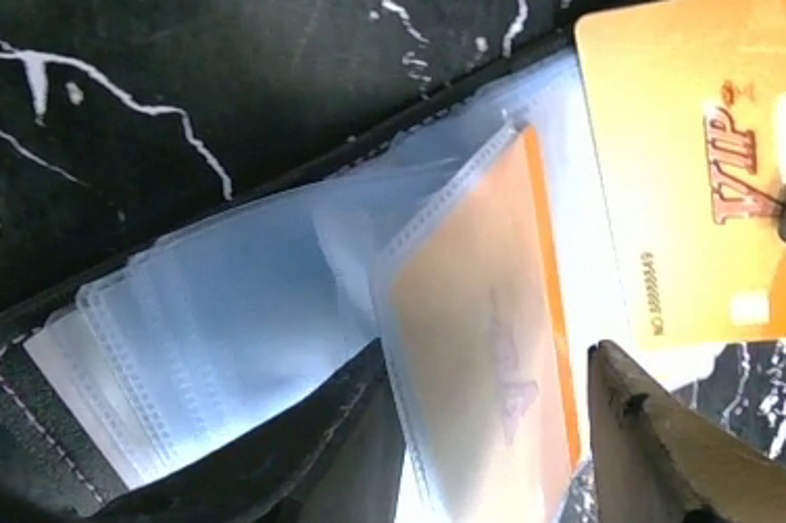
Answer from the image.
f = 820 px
left or right for the orange-gold credit card near (732, 96) -> right
Along the approach axis only, how far from the fingertips to the orange-gold credit card near (732, 96)? (Unit: centimetres) Number only. -> 4.2
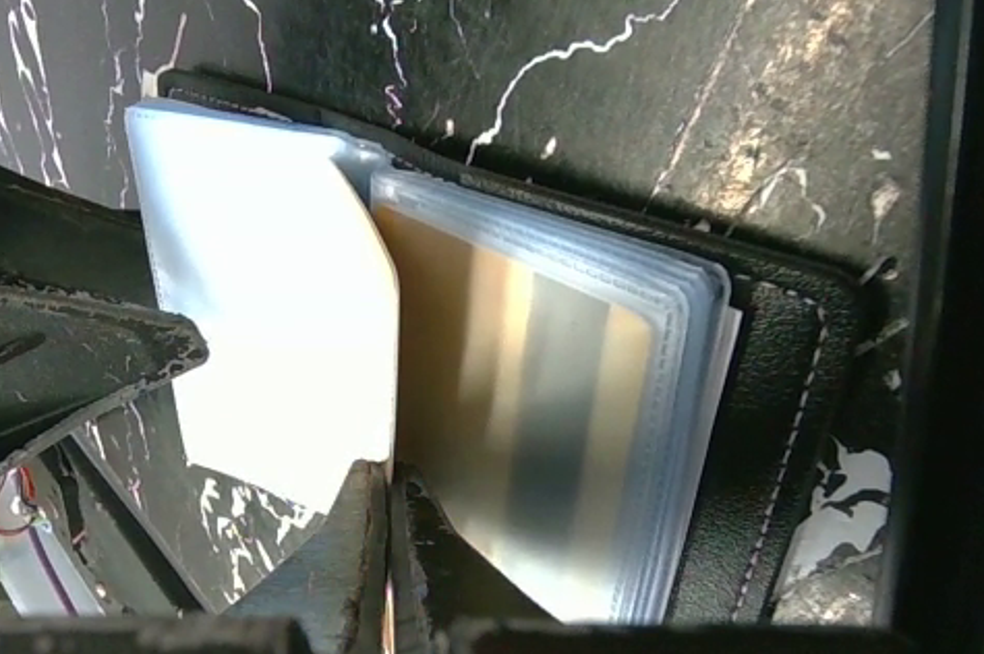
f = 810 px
left or right for the black cover near (800, 305) -> right
